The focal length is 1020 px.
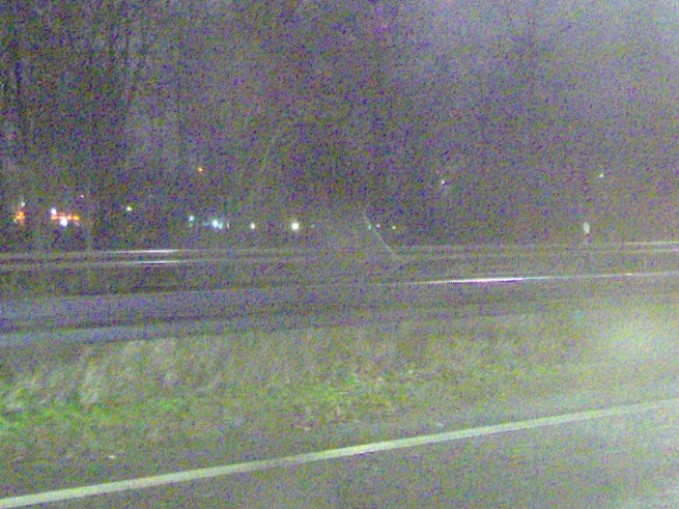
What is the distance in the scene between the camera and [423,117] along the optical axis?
67993mm

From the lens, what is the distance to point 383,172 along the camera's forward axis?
196 feet

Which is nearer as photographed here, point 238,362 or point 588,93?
point 238,362

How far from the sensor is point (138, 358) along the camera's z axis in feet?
23.4

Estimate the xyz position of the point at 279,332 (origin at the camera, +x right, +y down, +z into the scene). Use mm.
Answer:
(-486, 579, 8040)

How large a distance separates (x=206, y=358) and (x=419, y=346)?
86.3 inches

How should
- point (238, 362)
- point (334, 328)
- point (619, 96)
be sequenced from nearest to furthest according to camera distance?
point (238, 362) < point (334, 328) < point (619, 96)

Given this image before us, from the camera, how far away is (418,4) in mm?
42185

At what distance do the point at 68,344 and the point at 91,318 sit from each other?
0.66 meters

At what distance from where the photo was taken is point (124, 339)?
23.7 feet

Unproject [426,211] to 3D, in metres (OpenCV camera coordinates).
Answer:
(5.24, -2.62, 67.04)

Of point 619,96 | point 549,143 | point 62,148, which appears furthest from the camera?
point 549,143

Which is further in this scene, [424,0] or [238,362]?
[424,0]

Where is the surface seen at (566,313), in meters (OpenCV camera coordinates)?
(2.18, 0.55, 10.88)

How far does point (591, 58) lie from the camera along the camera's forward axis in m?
58.8

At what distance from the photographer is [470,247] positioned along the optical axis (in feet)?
79.6

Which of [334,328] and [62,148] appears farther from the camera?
[62,148]

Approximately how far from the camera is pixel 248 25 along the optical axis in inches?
928

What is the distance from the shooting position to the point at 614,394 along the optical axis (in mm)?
8021

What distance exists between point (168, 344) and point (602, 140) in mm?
54803

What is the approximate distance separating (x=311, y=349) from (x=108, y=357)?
66.7 inches

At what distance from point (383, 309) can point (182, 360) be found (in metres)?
1.85

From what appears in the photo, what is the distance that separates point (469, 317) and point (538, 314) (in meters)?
0.88
